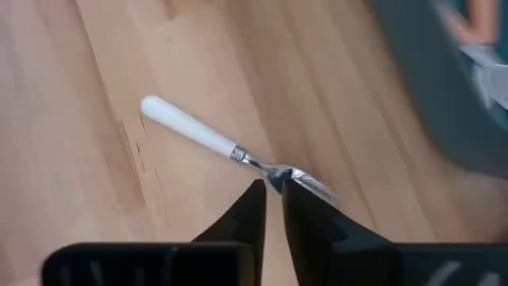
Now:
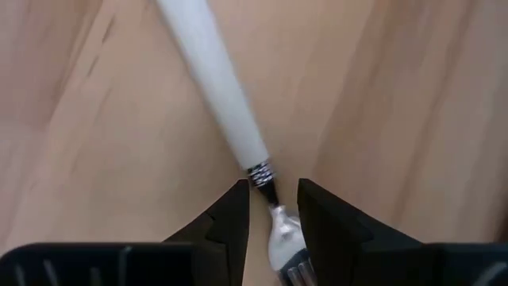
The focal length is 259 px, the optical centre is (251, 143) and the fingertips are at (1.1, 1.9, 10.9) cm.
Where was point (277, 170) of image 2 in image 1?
[248, 149]
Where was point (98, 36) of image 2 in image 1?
[136, 152]
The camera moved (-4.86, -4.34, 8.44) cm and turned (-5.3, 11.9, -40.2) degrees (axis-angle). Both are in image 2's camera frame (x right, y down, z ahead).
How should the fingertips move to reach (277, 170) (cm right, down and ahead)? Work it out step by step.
In image 1: (248, 149)
Lens distortion: small
With the camera's turn undone = (248, 149) rotated by (5.3, -11.9, 40.2) degrees = (203, 105)
Shift in x = 203 - 277 = -74 px
Pixels from centre = 203 - 251 = -48 px
Depth = (focal length · move right - pixels from centre · move ahead) / shift = (259 · (-4.86) - (-48) · 8.44) / (-74) = (-1258.74 - (-405.12)) / (-74) = -853.62 / (-74) = 11.5 cm
Right of the camera = (x - centre x) · depth / focal length = (277 - 251) · 11.5 / 259 = 1.2 cm
Down from the camera = (y - centre y) · depth / focal length = (170 - 143) · 11.5 / 259 = 1.2 cm
From the fingertips = (right, down, depth) - fingertips = (1.2, 1.2, 11.5) - (1.1, 1.9, 10.9) = (0.1, -0.7, 0.6) cm
Between the fingers? maybe
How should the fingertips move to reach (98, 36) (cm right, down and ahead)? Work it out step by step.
In image 1: (136, 152)
Lens distortion: small, but there's too little parallax to triangulate reliably
Depth ≈ 10.2 cm
Right of the camera = (x - centre x) · depth / focal length = (98 - 251) · 10.2 / 259 = -6.0 cm
Down from the camera = (y - centre y) · depth / focal length = (36 - 143) · 10.2 / 259 = -4.2 cm
From the fingertips = (right, down, depth) - fingertips = (-6.0, -4.2, 10.2) - (1.1, 1.9, 10.9) = (-7.1, -6.1, -0.7) cm
Between the fingers? no
